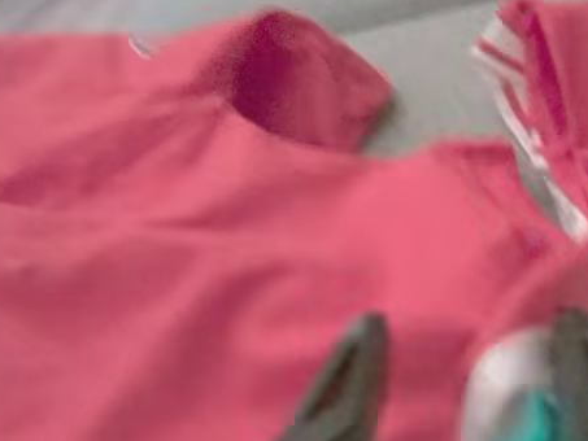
camera depth of the spot at pixel x=207, y=371 (cm) ... 15.4
the spot at pixel x=44, y=190 distance from viewpoint (cm) ... 23.6
the spot at pixel x=126, y=65 depth estimate (cm) ... 26.6
how much farther the spot at pixel x=83, y=145 is than the spot at pixel x=194, y=260 (cm) ... 6.6
more distant: the spot at pixel x=404, y=99 or the spot at pixel x=24, y=330 ... spot at pixel x=404, y=99
